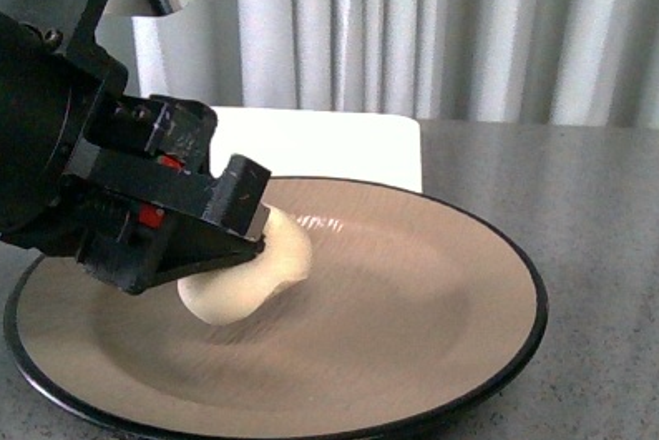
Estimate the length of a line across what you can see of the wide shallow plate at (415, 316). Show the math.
Real span ≈ 21.0 cm
Edges: (5, 324), (544, 304)
Span in the image = √((544 − 5)² + (324 − 304)²) = 539 px
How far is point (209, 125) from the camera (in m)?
0.235
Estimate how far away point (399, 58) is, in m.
0.678
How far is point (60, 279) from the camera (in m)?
0.289
